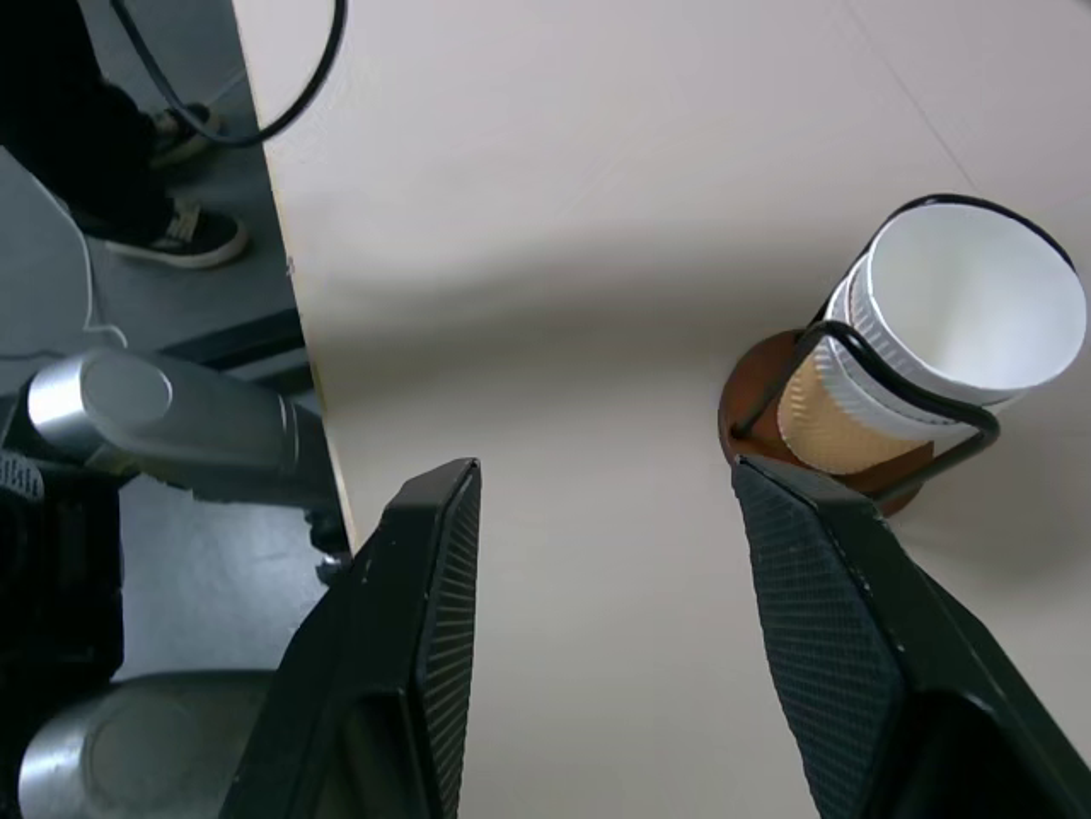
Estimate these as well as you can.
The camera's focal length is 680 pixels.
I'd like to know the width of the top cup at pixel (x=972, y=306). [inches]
2.9 inches.
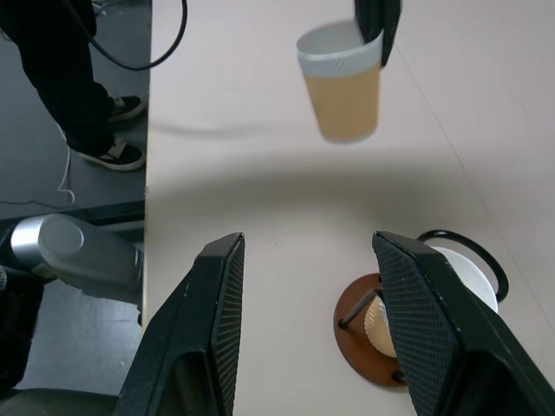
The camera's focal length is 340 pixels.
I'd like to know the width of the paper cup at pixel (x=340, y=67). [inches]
2.3 inches.
